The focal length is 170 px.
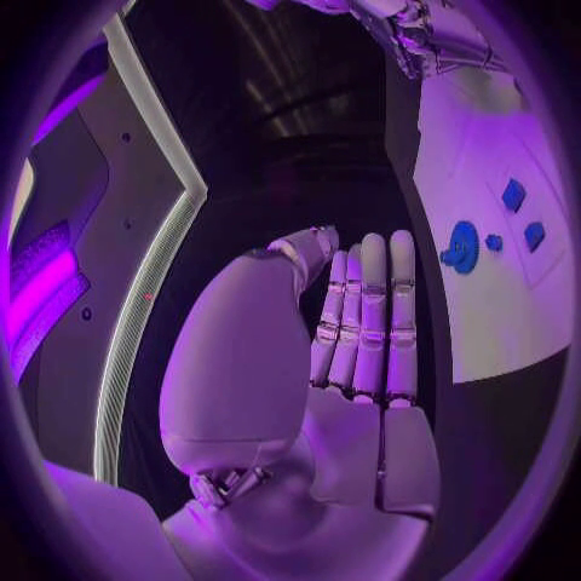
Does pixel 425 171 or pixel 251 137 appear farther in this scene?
pixel 251 137

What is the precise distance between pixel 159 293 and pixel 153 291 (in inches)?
2.61

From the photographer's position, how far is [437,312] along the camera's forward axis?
250mm

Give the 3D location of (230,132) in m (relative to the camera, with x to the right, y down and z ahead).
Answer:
(-0.483, -0.992, 1.005)

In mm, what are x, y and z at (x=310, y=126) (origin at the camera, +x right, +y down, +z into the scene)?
(110, -802, 808)

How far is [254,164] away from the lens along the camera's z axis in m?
1.131

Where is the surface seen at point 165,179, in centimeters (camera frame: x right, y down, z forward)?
(-115.4, -80.8, 109.4)

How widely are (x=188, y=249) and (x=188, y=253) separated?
3.8 cm

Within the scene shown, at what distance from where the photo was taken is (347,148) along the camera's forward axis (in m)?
0.809

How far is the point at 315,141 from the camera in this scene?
0.861 metres

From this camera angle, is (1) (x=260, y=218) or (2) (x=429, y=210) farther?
(1) (x=260, y=218)

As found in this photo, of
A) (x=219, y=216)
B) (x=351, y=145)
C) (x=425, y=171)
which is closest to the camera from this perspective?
(x=425, y=171)

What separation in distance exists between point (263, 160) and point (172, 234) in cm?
91.9

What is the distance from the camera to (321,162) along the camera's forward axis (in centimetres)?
94.0

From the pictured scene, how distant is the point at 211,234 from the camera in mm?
1103

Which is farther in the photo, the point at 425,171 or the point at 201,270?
the point at 201,270

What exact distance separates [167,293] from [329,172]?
1.354 meters

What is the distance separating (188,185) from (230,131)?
0.623 m

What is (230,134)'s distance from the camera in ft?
3.344

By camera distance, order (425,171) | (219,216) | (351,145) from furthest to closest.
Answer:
(219,216), (351,145), (425,171)

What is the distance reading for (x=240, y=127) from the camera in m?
0.955

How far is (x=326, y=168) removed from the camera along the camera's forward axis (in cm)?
92.5

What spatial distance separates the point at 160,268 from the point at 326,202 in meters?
1.319
